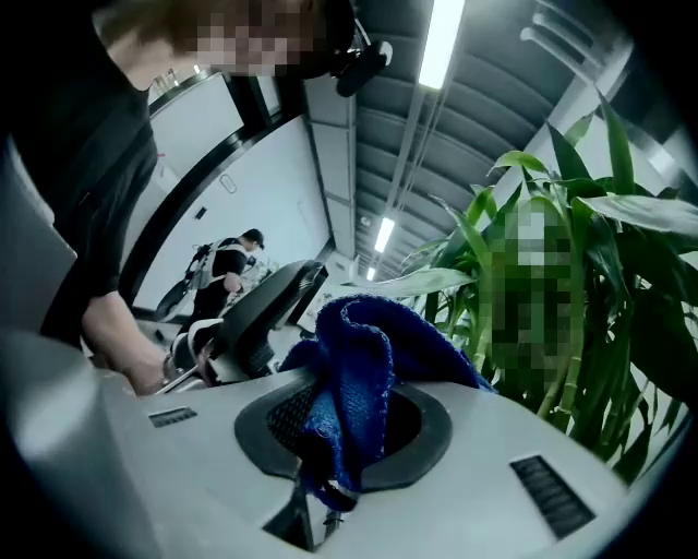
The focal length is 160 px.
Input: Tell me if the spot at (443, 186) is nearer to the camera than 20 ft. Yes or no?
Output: yes
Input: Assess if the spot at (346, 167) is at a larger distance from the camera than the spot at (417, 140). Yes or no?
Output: yes
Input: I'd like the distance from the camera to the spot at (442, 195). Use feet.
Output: 6.8
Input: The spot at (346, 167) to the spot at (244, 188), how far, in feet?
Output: 4.7
